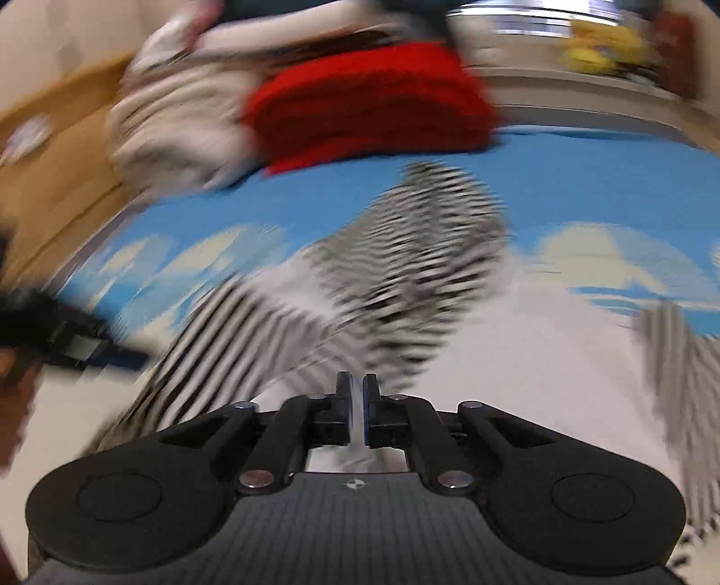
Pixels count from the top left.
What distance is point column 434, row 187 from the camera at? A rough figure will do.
18 in.

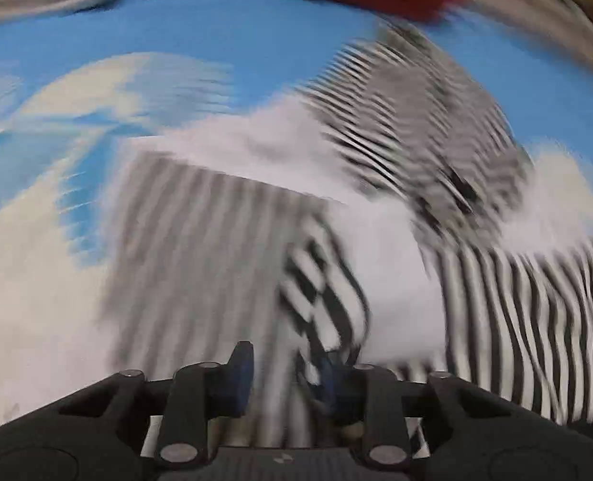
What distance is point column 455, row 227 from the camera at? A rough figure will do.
10 in.

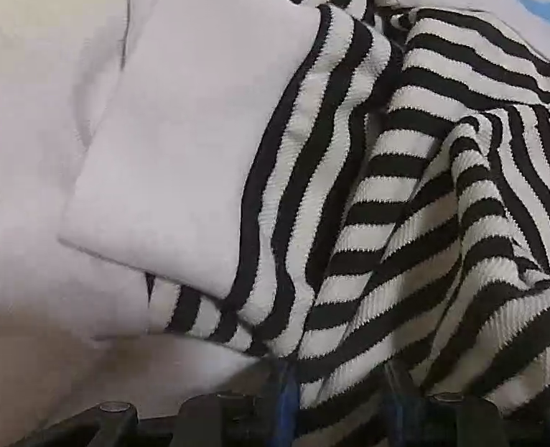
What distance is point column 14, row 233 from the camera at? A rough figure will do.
5 in.

